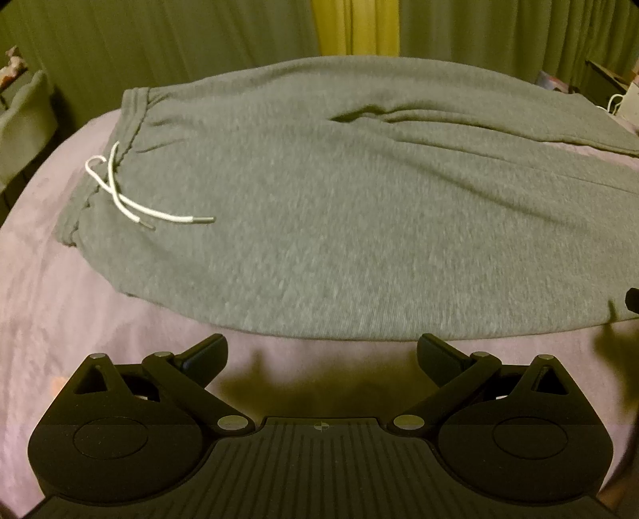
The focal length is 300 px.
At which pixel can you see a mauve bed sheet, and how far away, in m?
[60, 311], 0.211 m

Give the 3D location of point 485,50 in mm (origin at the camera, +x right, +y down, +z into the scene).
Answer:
(716, -950, 855)

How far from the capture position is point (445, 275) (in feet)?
0.75

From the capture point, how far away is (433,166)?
28.3 centimetres

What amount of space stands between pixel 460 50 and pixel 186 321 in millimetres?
1367

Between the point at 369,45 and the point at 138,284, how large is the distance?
113.7 cm

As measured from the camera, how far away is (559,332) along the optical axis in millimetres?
193

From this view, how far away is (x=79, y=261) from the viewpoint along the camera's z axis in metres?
0.25

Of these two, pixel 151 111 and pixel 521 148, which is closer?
pixel 521 148

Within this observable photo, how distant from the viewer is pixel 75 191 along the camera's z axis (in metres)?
0.29

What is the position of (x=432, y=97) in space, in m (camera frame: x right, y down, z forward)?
(0.151, -0.231, 0.322)

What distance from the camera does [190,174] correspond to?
29.1 centimetres

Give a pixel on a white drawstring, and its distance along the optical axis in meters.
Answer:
(149, 211), 0.267 meters

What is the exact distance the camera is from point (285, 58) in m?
0.93

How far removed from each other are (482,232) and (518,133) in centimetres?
21.2

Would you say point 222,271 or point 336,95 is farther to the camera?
point 336,95

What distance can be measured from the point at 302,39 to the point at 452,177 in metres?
0.99

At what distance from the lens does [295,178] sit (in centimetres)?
27.9

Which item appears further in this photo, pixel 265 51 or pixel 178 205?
pixel 265 51
